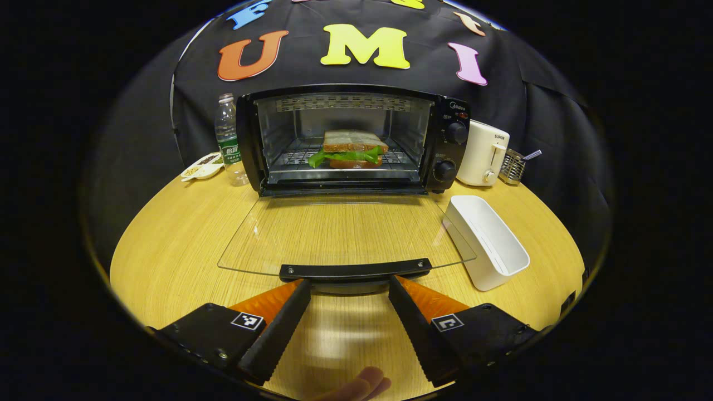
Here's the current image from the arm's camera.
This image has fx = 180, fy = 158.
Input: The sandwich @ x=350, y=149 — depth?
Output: 0.243 m
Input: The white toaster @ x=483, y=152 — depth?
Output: 0.266 m
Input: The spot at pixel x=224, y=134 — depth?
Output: 0.229 m
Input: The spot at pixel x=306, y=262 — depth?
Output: 0.175 m
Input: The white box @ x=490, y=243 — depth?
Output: 0.186 m
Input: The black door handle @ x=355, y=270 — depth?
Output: 0.134 m
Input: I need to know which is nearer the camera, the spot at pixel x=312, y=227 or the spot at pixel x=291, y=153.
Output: the spot at pixel x=312, y=227
